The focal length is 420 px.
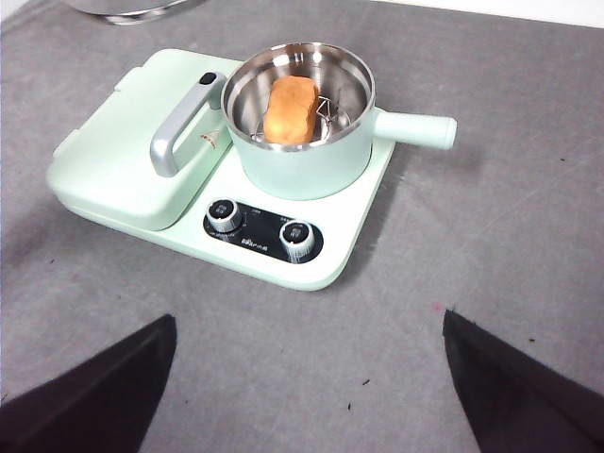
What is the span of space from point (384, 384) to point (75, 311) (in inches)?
13.51

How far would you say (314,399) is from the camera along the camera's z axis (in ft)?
1.312

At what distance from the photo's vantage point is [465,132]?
1.849 feet

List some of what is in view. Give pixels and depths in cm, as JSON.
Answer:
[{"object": "potato", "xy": [291, 108], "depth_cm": 42.2}, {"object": "steamer", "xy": [300, 142], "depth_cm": 42.6}]

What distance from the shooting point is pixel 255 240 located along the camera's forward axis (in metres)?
0.438

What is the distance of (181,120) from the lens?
450mm

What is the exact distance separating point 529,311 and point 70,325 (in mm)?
483

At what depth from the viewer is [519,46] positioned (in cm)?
64.7

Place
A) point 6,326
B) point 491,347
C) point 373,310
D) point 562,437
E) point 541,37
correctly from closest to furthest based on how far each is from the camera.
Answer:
1. point 562,437
2. point 491,347
3. point 373,310
4. point 6,326
5. point 541,37

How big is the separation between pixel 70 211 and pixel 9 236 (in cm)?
7.9

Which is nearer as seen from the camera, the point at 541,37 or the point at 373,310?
the point at 373,310

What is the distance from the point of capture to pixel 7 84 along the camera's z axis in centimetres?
73.0

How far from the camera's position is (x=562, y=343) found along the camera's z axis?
1.332ft

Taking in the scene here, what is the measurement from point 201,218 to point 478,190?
12.82 inches

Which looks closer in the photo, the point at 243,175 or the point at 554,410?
the point at 554,410

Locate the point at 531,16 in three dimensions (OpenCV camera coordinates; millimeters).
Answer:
(353, -332, 678)

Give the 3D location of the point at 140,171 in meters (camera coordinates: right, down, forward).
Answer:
(-0.184, -0.058, 0.463)

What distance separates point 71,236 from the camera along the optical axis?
0.535 metres
